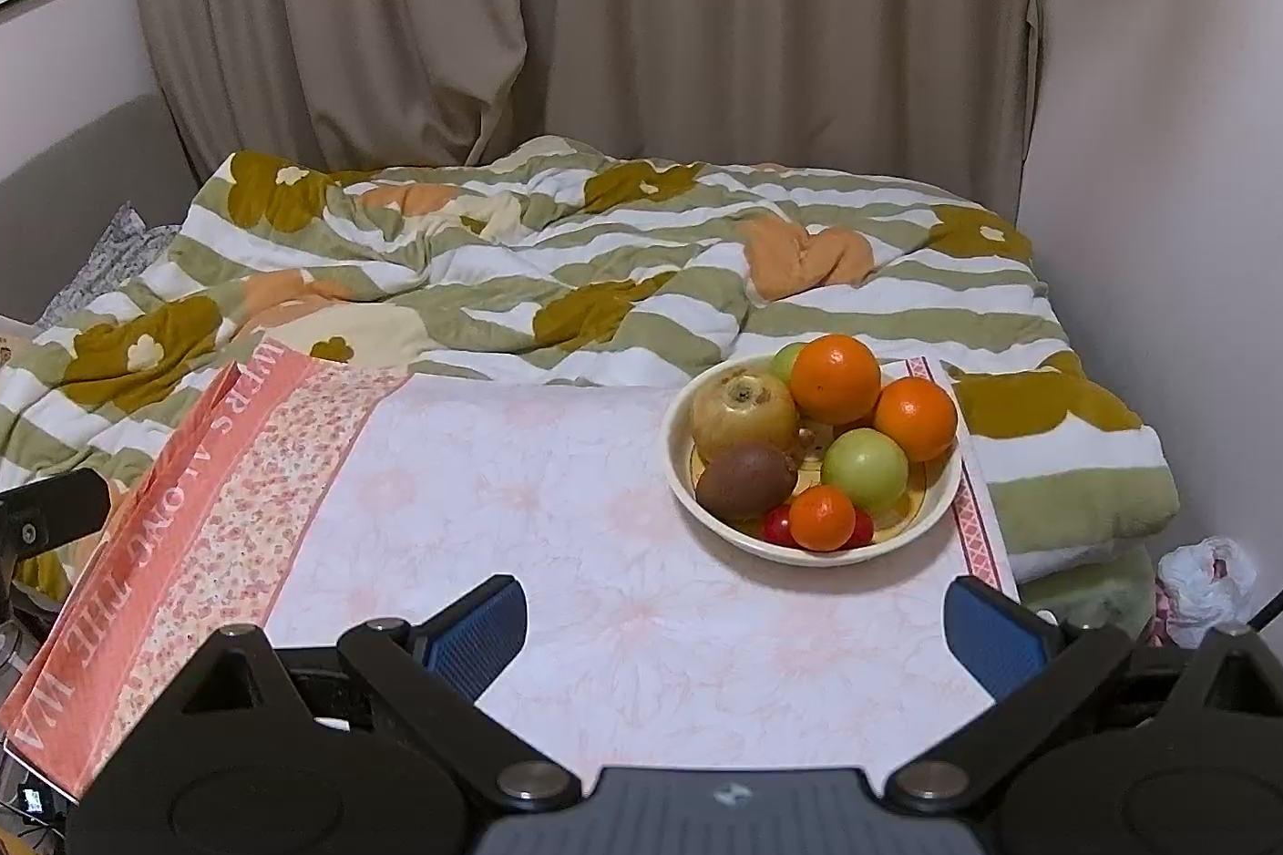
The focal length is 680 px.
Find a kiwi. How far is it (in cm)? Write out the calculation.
Pixel: (746, 479)
Edges: (712, 515), (780, 451)
Apparent size = √((780 - 712)² + (515 - 451)²) = 93 px
True size ≈ 5.6 cm
Distance = focal length · true size / apparent size = 680 · 5.6 / 93 = 40.9 cm
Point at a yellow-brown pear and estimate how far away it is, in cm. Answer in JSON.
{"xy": [744, 411], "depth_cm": 42.9}
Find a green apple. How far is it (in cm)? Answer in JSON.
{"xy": [865, 468], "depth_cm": 40.9}
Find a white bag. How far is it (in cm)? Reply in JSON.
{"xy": [1209, 578], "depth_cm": 68.9}
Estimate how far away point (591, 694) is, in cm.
34.3
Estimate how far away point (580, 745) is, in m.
0.319
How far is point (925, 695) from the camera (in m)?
0.342
